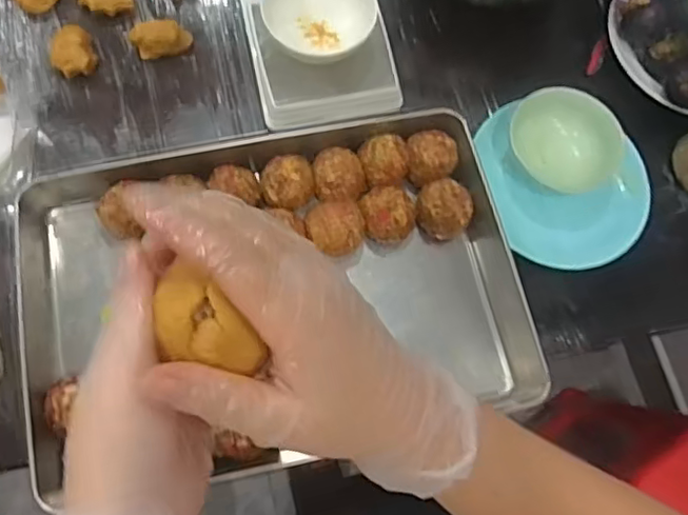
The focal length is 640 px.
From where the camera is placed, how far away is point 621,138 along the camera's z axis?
0.667 m

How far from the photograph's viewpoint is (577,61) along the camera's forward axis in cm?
79.3

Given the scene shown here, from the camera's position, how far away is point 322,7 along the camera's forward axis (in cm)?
63.6

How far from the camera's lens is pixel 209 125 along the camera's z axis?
666 mm

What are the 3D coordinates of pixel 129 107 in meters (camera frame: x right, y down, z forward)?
(-0.232, -0.162, 0.656)

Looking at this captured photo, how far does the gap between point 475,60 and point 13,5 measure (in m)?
0.553

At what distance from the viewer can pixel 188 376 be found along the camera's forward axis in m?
0.251

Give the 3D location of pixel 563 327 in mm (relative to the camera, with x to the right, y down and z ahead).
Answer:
(209, 62, 660)

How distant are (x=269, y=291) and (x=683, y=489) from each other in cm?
87.9

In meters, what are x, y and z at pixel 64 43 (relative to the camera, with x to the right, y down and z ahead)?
(-0.298, -0.228, 0.636)

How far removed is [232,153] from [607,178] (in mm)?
385

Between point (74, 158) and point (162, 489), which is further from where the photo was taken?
point (74, 158)

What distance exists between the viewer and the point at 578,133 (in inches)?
26.39

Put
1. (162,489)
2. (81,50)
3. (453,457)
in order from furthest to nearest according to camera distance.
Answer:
(81,50), (453,457), (162,489)

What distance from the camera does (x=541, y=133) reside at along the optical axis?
0.675m

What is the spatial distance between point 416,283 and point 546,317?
13.0 cm

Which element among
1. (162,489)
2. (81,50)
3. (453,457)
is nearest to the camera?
(162,489)

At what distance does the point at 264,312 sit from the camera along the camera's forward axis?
0.261 metres

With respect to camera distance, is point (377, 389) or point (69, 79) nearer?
point (377, 389)

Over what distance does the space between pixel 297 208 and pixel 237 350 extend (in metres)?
0.370

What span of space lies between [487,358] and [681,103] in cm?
33.0

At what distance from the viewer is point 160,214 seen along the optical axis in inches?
10.09
